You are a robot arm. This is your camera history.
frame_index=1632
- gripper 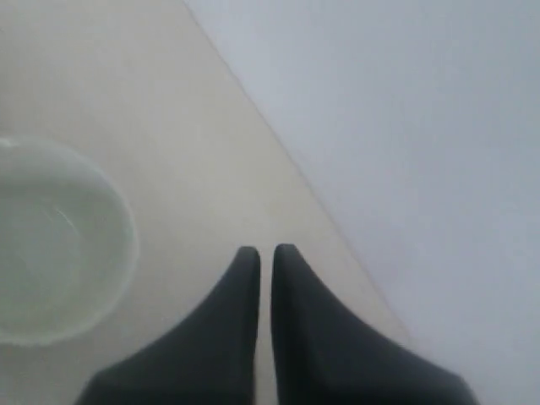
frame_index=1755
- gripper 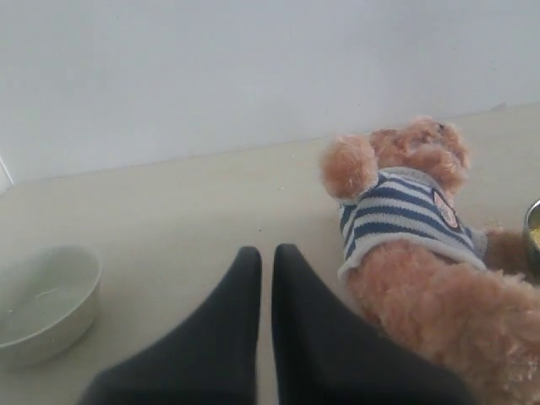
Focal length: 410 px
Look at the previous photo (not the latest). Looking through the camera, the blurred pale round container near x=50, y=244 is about thirty-two centimetres away.
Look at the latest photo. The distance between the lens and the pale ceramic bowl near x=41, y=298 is forty-four centimetres.
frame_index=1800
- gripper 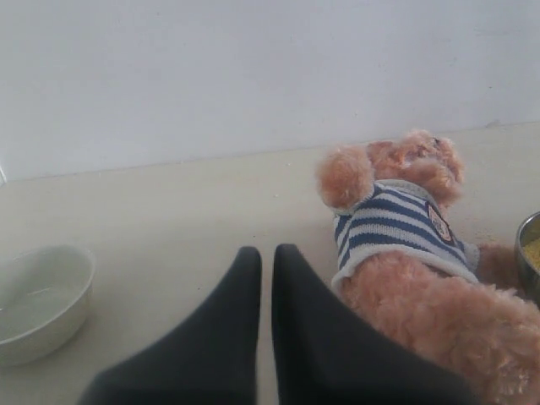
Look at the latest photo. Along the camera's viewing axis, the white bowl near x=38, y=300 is forty-three centimetres out.
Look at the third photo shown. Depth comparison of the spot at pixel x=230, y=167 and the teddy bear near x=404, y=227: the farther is the spot at pixel x=230, y=167.
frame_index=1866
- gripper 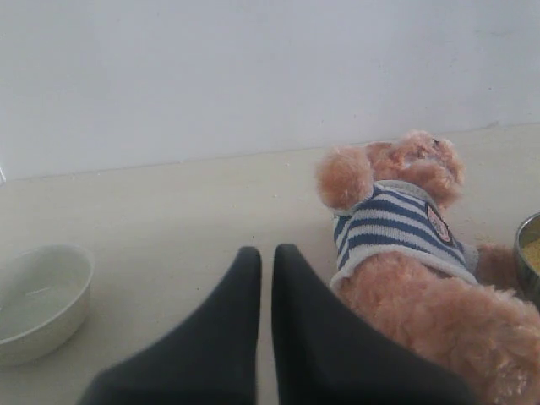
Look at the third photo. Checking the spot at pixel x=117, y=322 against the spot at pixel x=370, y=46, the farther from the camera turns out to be the spot at pixel x=370, y=46.
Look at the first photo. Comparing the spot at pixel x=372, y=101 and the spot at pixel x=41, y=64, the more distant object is the spot at pixel x=372, y=101.
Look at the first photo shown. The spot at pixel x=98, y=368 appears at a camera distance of thirty-two centimetres.
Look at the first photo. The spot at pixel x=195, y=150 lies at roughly fifty centimetres from the camera.
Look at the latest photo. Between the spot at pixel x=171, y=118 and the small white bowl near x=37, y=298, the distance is thirty-eight centimetres.
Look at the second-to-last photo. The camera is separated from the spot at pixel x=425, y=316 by twenty-three centimetres.
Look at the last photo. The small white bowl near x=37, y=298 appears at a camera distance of forty-three centimetres.
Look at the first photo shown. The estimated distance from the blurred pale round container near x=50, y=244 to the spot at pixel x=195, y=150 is twenty-two centimetres.
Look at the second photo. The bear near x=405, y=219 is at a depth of thirty-two centimetres.
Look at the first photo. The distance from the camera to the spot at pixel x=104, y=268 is thirty-two centimetres.
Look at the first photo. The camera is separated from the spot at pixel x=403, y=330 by sixty-six centimetres.
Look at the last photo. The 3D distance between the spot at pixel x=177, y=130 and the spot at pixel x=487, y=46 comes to fifty-three centimetres.
